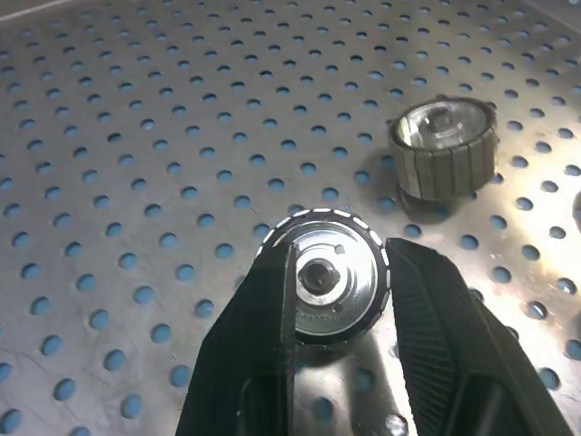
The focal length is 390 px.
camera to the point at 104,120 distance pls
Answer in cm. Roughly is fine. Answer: The point at 104,120 appears at a camera distance of 19 centimeters.
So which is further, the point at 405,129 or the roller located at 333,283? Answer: Given the point at 405,129 and the roller located at 333,283, the farther one from the lens is the point at 405,129.
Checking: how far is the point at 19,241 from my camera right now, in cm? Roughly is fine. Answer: The point at 19,241 has a depth from the camera of 16 centimeters.
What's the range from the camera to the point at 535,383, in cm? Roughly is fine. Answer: The point at 535,383 is at a depth of 6 centimeters.
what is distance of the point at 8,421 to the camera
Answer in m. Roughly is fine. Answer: The point at 8,421 lies at roughly 0.12 meters from the camera.
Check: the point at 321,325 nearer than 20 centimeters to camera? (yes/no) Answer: yes
